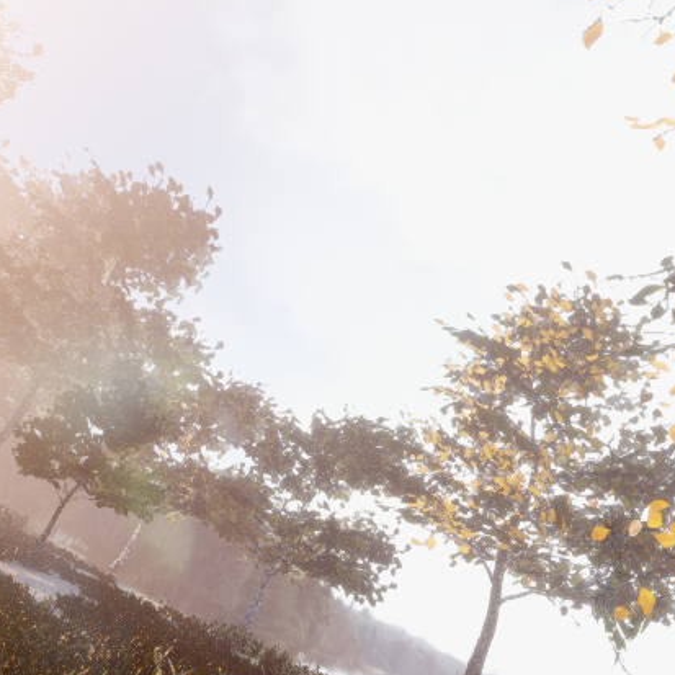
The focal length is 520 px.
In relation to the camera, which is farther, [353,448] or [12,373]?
[12,373]

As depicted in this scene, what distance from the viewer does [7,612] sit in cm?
1014

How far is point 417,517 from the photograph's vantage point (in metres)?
38.9

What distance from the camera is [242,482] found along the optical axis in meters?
40.3

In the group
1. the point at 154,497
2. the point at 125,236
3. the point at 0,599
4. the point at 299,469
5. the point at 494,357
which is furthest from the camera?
the point at 494,357

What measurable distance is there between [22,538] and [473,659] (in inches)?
1161

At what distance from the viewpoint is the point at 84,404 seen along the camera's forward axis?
72.8ft

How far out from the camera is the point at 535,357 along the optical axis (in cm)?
4081

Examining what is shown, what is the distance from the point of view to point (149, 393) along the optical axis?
79.1ft

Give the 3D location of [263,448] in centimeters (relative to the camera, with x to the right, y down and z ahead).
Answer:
(-569, 849, 3834)

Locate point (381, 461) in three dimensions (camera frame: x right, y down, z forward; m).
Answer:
(3.05, 9.40, 38.95)

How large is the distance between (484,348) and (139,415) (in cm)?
3012

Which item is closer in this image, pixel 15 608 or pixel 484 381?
pixel 15 608

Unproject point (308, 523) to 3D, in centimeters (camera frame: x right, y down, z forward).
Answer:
(-217, 1296, 3512)

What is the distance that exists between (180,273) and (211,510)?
19166 millimetres

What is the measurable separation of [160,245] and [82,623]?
93.0ft

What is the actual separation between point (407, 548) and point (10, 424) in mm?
29208

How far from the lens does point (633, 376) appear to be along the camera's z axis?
39.4 m

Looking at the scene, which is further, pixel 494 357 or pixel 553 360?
pixel 494 357

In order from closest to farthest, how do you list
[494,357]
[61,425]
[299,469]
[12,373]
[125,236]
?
[61,425] < [125,236] < [299,469] < [494,357] < [12,373]

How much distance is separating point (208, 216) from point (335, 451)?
1997 centimetres

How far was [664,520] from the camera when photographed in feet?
95.0

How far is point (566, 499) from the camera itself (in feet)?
98.0
